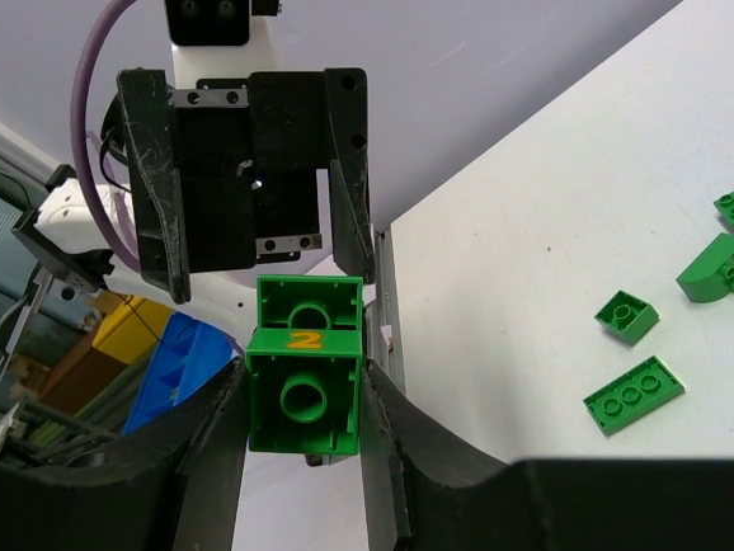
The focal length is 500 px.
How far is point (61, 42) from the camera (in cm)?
67.1
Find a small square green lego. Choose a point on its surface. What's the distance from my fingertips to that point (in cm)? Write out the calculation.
Where the fingertips would meet: pixel (306, 367), depth ≈ 14.9 cm
Small square green lego: pixel (627, 318), depth ≈ 40.5 cm
Forward = object depth - fingertip depth = 40.5 - 14.9 = 25.6 cm
Right of the fingertips ≈ 25.2 cm
Down from the fingertips ≈ -1.2 cm
Total distance = √(forward² + right² + down²) = √(25.6² + 25.2² + (-1.2)²) = 35.9 cm
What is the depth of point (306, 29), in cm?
65.9
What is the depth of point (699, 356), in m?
0.367
